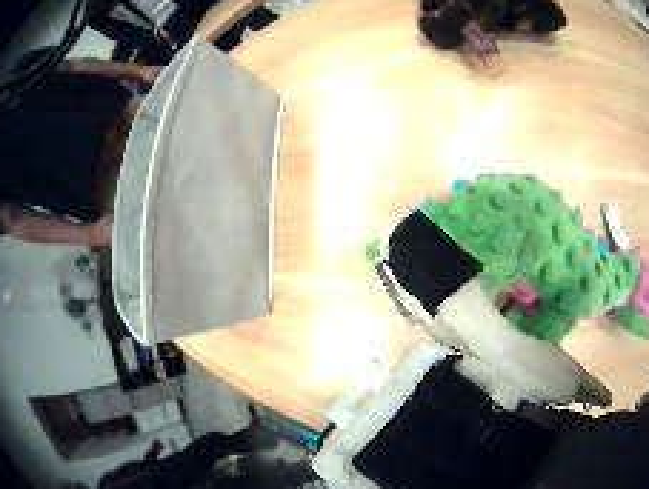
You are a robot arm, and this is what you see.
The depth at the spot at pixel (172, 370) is 79.8 inches.
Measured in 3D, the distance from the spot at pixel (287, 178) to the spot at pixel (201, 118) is 5.1 inches.
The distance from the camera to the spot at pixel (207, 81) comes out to 7.4 inches.
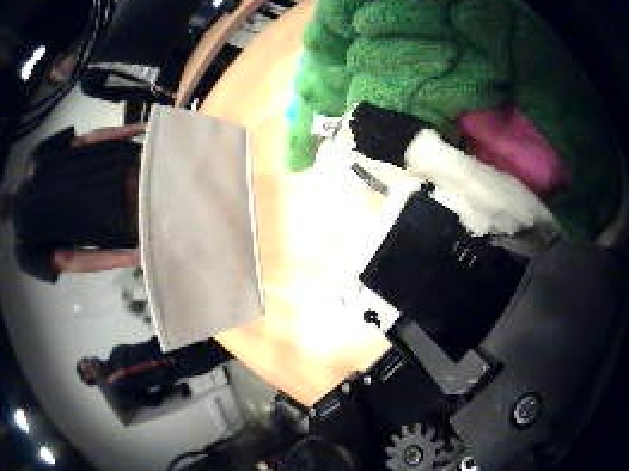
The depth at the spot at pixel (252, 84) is 10.7 inches.
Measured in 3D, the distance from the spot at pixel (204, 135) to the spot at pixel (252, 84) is 6.2 inches.
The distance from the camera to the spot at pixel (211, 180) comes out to 8.8 inches.
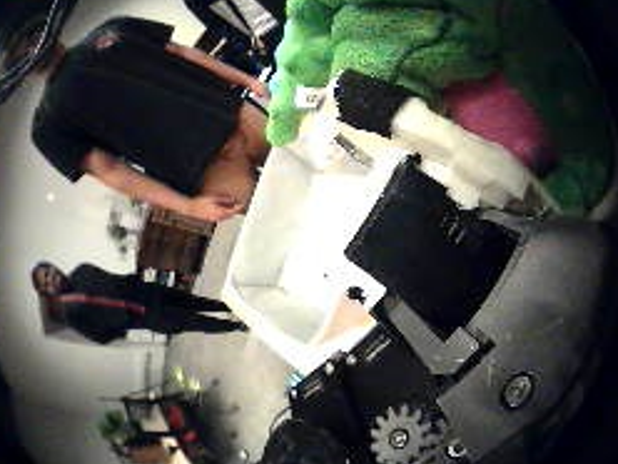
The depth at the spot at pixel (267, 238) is 16.8 inches.
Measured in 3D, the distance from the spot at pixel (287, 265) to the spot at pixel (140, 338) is 135.1 inches.
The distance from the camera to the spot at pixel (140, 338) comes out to 80.2 inches.
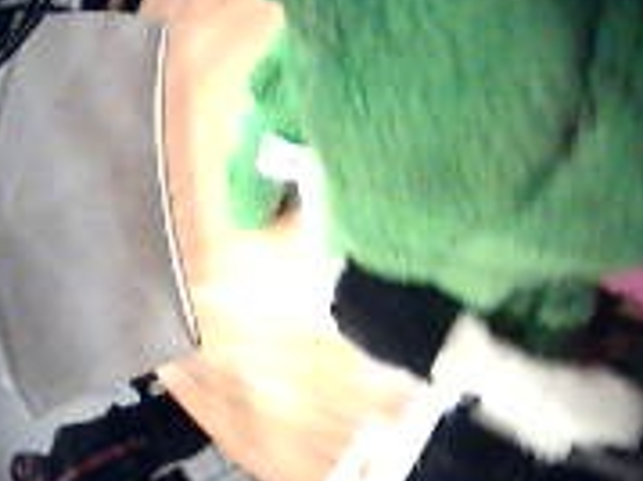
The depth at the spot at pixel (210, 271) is 7.1 inches.
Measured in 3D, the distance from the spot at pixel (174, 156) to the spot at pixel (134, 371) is 6.7 inches.
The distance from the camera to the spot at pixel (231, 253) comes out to 6.0 inches.
